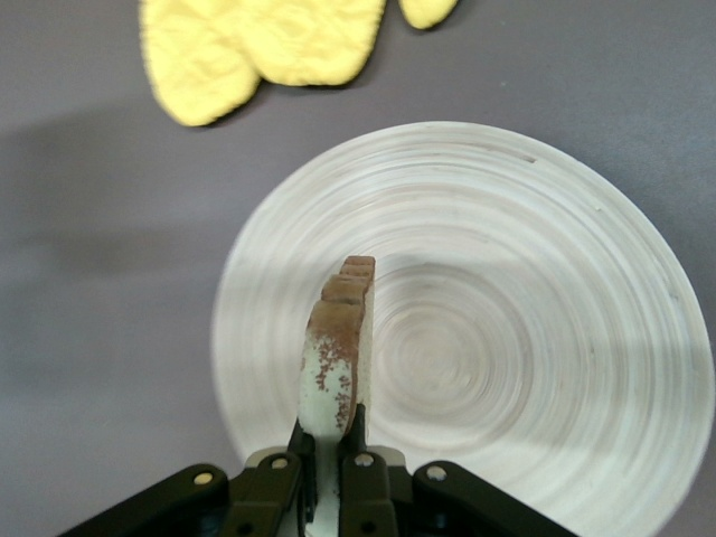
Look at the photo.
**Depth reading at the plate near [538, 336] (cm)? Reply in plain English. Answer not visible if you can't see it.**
It's 27.1 centimeters away.

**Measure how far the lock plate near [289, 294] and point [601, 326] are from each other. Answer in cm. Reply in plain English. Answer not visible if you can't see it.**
not visible

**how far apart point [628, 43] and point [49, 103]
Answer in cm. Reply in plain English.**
Somewhere around 45.7 centimeters.

